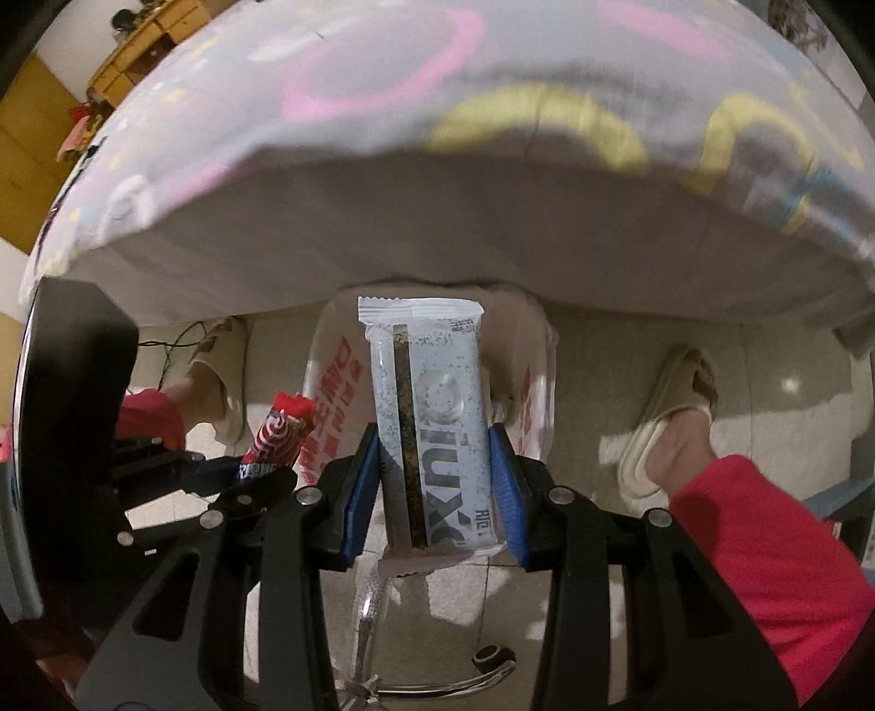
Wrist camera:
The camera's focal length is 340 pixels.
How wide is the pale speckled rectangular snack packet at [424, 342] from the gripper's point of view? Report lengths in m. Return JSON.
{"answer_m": 0.039}
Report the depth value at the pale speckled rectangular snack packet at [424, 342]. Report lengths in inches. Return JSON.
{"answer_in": 5.0}
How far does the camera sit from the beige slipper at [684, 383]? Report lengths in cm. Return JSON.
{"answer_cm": 39.0}
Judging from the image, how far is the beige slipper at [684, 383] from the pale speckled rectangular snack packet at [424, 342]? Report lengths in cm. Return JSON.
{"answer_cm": 45.0}
